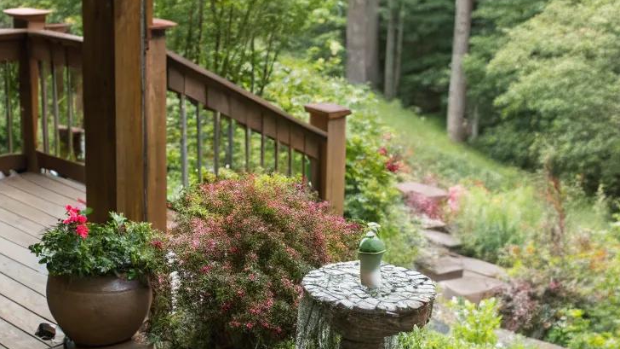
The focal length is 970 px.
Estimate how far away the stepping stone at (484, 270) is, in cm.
853.9
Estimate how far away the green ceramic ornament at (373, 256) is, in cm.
331.8
